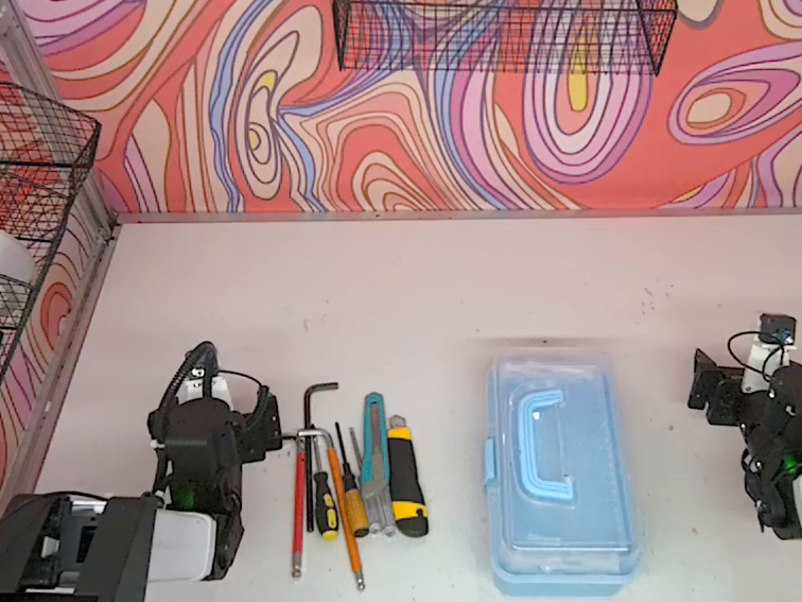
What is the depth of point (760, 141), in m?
1.188
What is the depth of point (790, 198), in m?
1.281
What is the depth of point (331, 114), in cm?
114.1
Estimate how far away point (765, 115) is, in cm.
115.9
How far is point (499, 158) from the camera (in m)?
1.210
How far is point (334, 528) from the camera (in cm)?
89.1
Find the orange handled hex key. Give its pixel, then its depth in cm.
(329, 447), 97.2 cm
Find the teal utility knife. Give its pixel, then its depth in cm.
(376, 424), 98.4 cm
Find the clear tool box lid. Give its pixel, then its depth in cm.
(558, 477), 81.5 cm
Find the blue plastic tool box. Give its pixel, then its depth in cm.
(559, 487), 81.1 cm
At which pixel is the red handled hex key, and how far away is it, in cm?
(299, 475), 93.9 cm
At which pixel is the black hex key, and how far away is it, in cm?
(309, 391), 102.5 cm
